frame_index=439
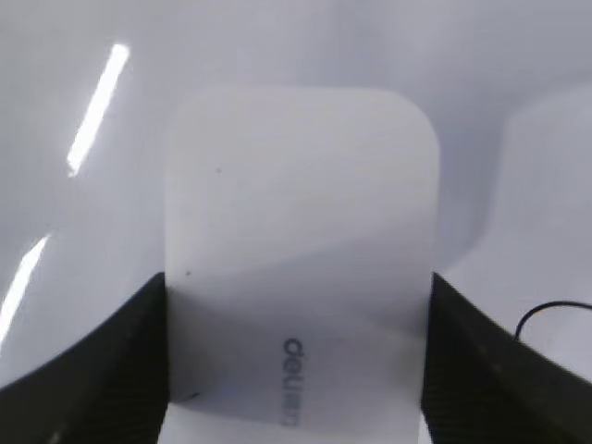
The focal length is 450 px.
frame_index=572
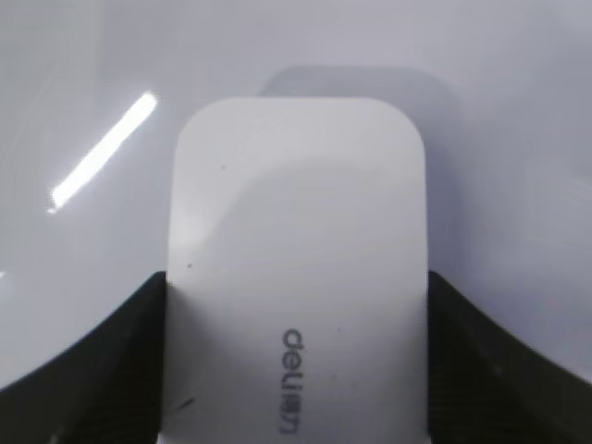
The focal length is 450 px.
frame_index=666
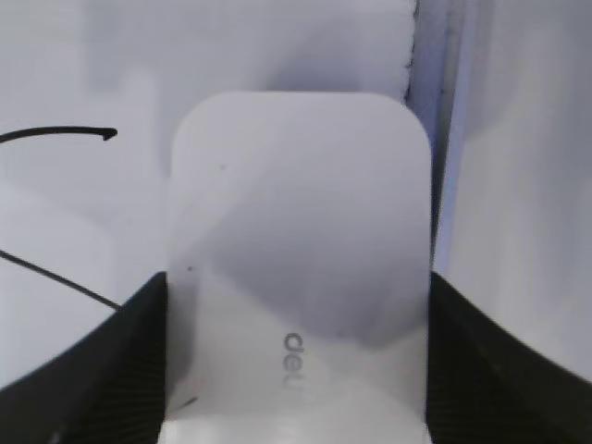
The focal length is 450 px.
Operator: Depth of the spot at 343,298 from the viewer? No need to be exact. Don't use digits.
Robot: Ten centimetres.
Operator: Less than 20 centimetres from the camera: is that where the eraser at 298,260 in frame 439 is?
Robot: Yes.
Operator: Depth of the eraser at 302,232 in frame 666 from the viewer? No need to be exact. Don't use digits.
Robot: Ten centimetres.
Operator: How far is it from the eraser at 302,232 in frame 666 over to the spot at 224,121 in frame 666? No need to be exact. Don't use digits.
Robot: Three centimetres.
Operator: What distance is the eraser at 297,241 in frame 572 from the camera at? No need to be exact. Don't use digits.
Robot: Eleven centimetres.
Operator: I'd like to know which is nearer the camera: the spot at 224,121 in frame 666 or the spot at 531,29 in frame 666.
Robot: The spot at 224,121 in frame 666.
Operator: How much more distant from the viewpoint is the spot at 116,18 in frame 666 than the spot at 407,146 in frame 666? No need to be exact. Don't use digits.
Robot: Three centimetres.
